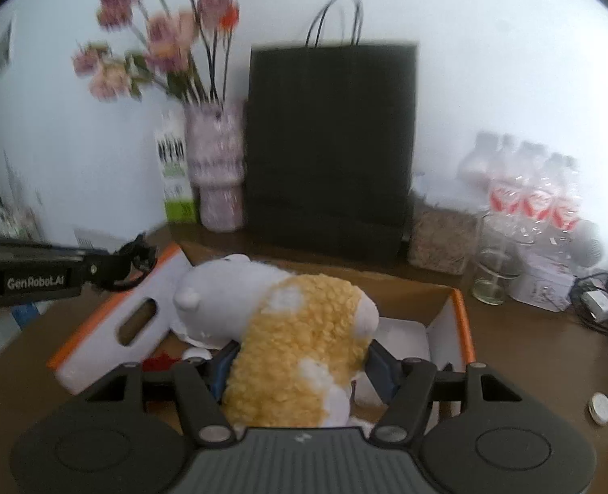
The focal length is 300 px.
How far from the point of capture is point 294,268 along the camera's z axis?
328mm

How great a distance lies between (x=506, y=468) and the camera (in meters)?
0.034

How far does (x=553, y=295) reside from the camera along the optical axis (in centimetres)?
33.5

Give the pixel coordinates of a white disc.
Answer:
(601,406)

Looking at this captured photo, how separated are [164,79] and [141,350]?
461mm

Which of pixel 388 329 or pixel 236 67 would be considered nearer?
pixel 388 329

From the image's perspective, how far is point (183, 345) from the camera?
301 mm

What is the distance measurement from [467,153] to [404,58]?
0.213m

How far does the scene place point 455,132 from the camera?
1.419 ft

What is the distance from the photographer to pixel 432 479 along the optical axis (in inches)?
1.48

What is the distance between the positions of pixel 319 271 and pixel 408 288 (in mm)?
95

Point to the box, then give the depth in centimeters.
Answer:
(460, 327), 23.4 centimeters

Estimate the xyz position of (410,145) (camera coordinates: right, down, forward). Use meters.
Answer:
(0.138, -0.135, 0.362)

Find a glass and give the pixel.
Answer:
[493,266]

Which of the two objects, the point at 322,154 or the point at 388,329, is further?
the point at 322,154

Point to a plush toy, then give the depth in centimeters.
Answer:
(287, 339), 11.0 centimeters

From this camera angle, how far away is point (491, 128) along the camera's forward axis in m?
0.400

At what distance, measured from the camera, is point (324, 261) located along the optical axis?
47.0 cm

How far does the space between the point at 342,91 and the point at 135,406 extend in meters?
0.420

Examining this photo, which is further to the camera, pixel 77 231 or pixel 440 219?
pixel 77 231

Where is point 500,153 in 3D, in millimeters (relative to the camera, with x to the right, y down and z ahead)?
(316, -160, 394)
